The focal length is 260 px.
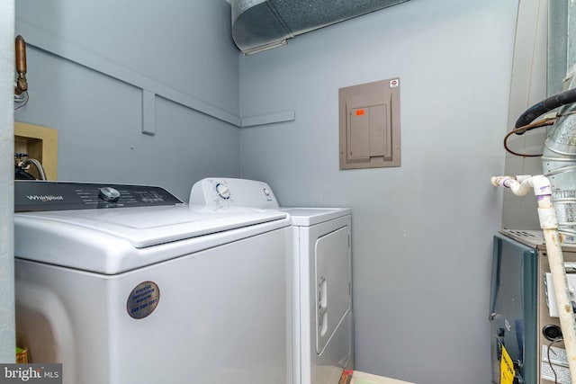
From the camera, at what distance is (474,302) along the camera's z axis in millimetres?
1491

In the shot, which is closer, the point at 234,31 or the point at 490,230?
the point at 490,230

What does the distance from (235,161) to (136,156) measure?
0.85 m

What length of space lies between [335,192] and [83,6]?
1643 mm

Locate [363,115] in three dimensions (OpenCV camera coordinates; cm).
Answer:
(51, -52, 175)

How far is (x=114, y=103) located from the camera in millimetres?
1263

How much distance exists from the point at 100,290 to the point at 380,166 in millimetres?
1618

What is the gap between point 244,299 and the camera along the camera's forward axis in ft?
2.42

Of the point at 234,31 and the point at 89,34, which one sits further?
the point at 234,31

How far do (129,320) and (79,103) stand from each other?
113 centimetres

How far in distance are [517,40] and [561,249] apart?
118 cm

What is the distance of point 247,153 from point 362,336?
1604mm

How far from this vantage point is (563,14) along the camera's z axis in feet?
3.92

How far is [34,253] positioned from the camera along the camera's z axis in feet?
1.65

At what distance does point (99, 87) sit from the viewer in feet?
3.97

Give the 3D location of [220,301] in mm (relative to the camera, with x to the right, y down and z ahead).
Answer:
(-170, 275, 646)

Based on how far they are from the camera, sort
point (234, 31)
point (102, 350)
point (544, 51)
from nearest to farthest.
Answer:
point (102, 350) → point (544, 51) → point (234, 31)

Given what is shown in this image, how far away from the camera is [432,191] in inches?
62.5

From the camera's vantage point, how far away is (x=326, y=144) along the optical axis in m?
1.87

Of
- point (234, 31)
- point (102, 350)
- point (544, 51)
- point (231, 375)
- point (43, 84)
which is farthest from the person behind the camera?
point (234, 31)

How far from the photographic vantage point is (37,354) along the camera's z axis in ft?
1.64

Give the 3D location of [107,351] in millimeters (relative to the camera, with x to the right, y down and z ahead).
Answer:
(-302, 266, 431)

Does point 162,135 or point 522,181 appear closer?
point 522,181
